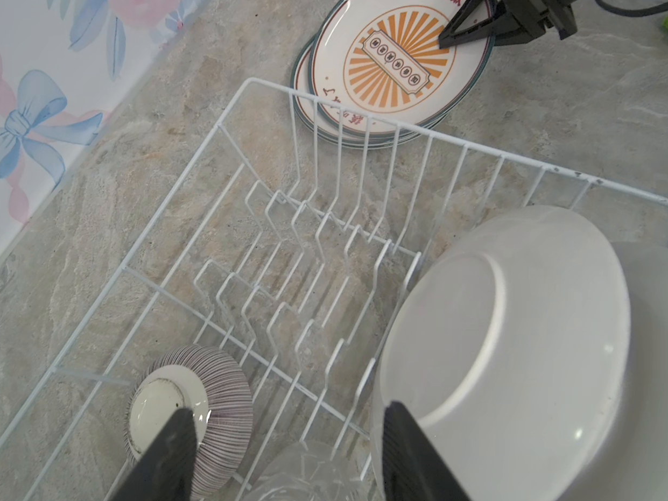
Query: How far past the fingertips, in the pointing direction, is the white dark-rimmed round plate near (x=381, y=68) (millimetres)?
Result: 395 millimetres
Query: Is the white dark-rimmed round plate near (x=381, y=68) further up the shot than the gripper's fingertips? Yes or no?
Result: yes
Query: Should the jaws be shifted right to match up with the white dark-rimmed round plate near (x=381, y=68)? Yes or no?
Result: yes
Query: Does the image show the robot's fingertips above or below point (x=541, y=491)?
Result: above
